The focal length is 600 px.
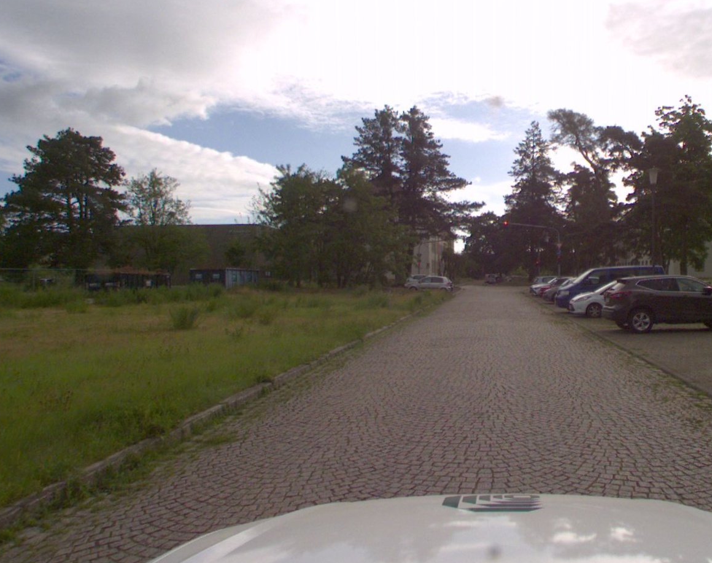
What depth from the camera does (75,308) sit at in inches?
984

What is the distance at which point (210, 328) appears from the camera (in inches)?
707

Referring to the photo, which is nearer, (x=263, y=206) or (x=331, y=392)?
(x=331, y=392)

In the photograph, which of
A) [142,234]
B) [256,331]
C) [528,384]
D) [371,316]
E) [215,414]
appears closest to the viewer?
[215,414]

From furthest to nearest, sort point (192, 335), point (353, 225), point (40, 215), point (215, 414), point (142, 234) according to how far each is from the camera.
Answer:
point (142, 234) > point (40, 215) > point (353, 225) > point (192, 335) > point (215, 414)

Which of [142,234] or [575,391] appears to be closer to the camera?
[575,391]

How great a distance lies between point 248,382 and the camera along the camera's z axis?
344 inches

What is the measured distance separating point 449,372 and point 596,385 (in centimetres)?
240

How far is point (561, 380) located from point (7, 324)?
62.9ft

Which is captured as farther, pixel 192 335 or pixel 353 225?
pixel 353 225

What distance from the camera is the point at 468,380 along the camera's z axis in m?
8.46

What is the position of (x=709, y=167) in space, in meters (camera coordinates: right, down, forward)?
(33.59, -10.69, 50.67)

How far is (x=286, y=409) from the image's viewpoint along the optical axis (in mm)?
7467

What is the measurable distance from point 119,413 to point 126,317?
17775 millimetres

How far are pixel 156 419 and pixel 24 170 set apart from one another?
76.9 metres

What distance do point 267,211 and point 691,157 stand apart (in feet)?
134

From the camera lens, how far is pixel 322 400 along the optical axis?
781 cm

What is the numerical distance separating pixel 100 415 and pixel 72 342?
9175 millimetres

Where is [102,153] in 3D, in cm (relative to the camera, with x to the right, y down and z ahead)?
(-3011, -1585, 8224)

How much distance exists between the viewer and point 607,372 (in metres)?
8.80

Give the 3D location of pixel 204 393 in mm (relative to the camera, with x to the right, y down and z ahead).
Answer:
(-1723, 1337, 7843)

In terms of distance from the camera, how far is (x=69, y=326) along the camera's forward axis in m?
20.4

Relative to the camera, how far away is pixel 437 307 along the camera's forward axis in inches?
1163
